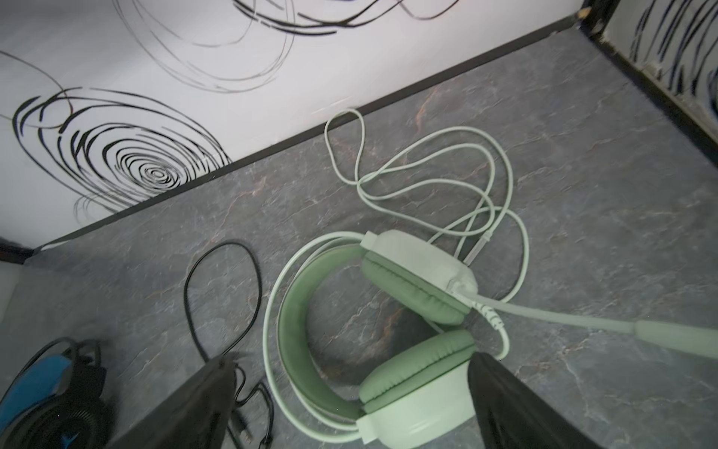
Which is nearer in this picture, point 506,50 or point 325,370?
point 325,370

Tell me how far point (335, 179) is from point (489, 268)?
0.227 meters

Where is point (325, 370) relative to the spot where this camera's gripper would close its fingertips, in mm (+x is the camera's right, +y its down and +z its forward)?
(-28, 103, 186)

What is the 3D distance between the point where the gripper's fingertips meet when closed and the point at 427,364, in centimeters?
9.9

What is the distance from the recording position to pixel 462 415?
0.523ft

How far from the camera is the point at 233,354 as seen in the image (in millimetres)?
321

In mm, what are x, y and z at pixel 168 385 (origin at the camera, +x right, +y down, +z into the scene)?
(-245, 203, 335)

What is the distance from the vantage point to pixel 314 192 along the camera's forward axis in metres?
0.375

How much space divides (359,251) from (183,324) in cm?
28.9

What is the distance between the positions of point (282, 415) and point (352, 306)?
0.437 feet

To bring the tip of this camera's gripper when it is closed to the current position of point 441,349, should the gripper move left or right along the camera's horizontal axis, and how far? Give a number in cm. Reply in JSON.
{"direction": "right", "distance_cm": 6.4}

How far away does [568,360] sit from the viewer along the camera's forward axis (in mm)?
220

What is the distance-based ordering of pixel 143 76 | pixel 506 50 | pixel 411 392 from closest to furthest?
pixel 411 392 → pixel 143 76 → pixel 506 50

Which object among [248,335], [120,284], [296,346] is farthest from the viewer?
[120,284]

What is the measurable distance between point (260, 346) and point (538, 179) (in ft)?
1.241

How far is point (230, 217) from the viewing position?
1.345 feet

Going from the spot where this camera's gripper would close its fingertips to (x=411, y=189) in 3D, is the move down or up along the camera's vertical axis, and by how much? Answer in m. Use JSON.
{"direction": "up", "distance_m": 0.092}

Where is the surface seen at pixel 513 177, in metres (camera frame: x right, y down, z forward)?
(0.189, -0.050, 0.292)

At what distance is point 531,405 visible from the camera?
66 millimetres

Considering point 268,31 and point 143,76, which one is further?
point 143,76

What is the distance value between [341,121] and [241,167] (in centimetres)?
20.3

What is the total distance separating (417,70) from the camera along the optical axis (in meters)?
0.394

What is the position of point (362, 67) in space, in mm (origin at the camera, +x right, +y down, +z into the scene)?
(17, -221, 378)

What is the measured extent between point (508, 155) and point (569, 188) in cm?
7.0

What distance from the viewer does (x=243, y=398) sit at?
11.72 inches

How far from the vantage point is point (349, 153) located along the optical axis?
1.251 ft
